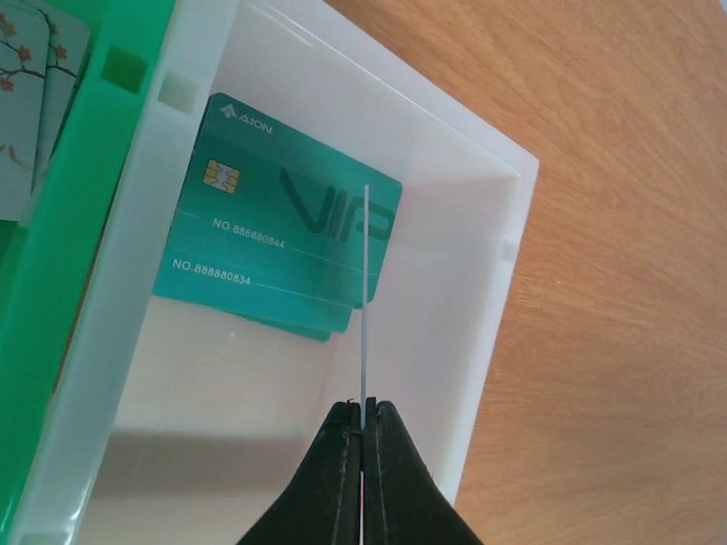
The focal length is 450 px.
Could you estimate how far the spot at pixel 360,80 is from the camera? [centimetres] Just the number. 11.5
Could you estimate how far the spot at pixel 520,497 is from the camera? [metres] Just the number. 0.308
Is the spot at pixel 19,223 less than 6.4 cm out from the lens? No
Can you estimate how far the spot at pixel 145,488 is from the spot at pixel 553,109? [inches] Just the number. 11.9
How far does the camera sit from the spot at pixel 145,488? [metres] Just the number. 0.164
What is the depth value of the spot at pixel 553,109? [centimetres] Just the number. 28.6
